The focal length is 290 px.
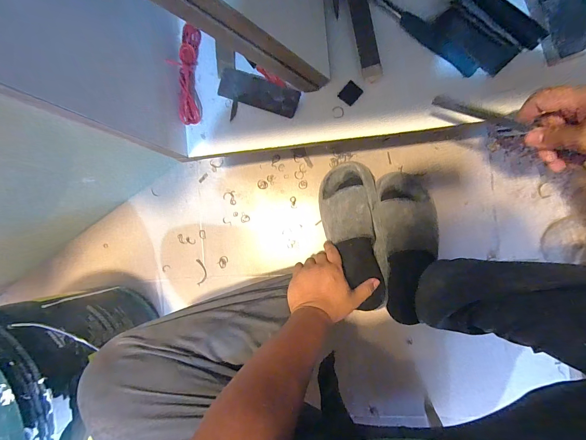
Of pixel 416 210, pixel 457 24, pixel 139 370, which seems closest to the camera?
pixel 139 370

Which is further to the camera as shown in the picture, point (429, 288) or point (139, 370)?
point (429, 288)

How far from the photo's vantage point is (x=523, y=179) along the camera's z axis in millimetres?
557

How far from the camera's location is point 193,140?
18.68 inches

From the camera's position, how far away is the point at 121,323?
1.770ft

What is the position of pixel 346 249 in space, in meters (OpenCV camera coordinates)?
(0.092, 0.051, 0.503)

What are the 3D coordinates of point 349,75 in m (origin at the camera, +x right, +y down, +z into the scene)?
(0.084, -0.215, 0.434)

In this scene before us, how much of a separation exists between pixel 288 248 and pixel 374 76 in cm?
35.9

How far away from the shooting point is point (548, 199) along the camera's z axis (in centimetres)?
55.0

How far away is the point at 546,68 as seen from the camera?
0.389m

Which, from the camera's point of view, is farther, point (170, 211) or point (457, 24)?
point (170, 211)

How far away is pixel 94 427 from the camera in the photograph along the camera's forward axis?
34.9 centimetres

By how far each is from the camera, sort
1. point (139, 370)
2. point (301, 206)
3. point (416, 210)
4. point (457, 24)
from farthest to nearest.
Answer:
point (301, 206) > point (416, 210) > point (457, 24) > point (139, 370)

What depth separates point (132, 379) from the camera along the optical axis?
365 mm

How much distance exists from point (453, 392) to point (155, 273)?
67.0 centimetres

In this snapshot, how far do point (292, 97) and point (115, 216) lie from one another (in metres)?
0.500

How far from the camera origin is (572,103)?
0.286m

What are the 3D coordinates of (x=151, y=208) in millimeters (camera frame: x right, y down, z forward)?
(-321, -27, 661)

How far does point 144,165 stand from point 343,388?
0.641 m

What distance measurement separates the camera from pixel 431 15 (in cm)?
41.2

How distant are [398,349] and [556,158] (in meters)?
0.434

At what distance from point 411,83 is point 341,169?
0.623 feet
